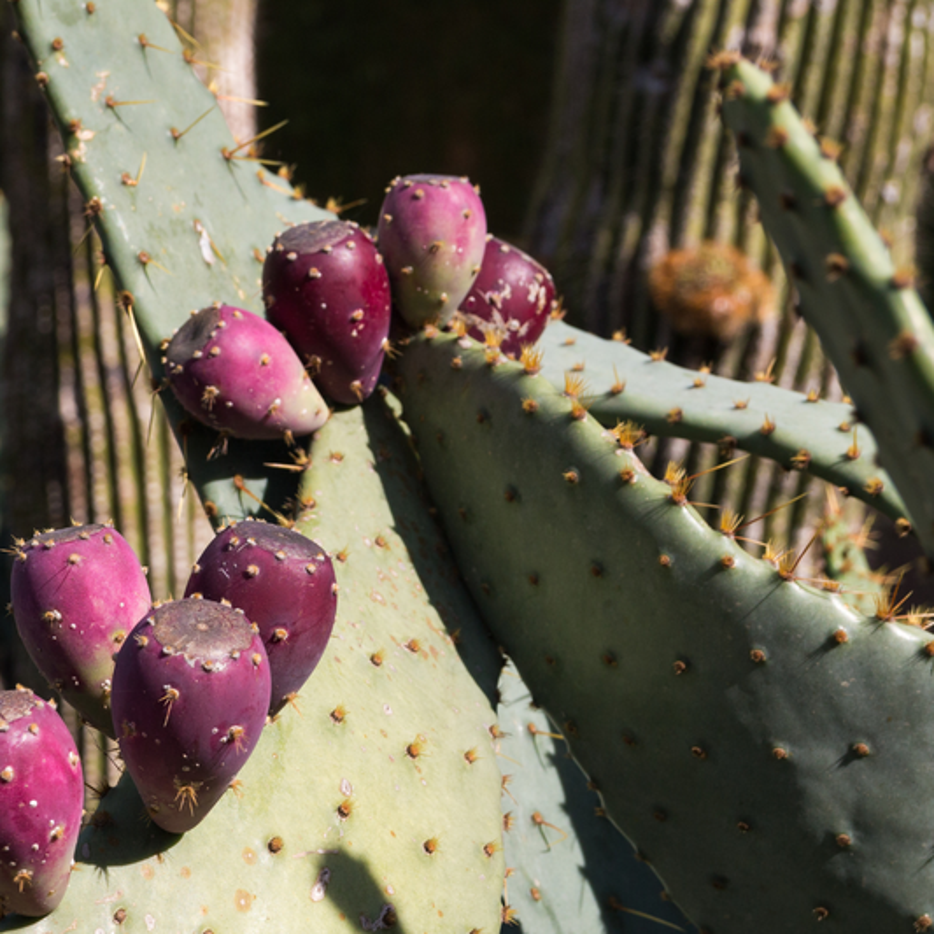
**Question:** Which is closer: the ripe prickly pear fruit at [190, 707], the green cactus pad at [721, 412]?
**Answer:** the ripe prickly pear fruit

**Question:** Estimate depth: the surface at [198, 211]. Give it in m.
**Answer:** 0.569 meters

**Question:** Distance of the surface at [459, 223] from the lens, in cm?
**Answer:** 55.4 centimeters

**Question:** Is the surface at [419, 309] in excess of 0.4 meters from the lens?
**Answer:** yep

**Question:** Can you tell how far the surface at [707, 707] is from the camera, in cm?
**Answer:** 47.1 centimeters

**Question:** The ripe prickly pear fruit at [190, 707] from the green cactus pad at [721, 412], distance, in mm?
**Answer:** 248 millimeters

